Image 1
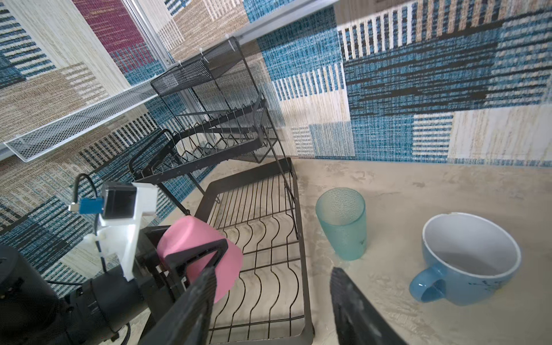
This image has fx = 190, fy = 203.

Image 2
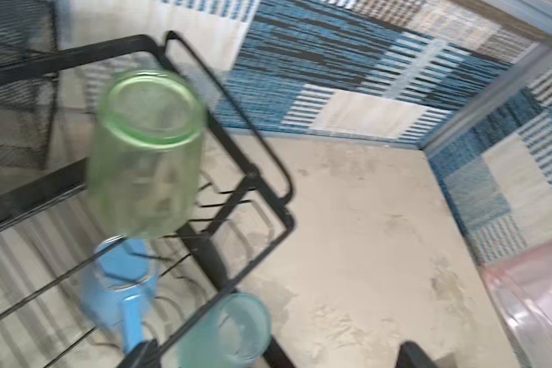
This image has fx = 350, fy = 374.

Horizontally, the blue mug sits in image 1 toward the right.
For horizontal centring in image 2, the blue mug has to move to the right.
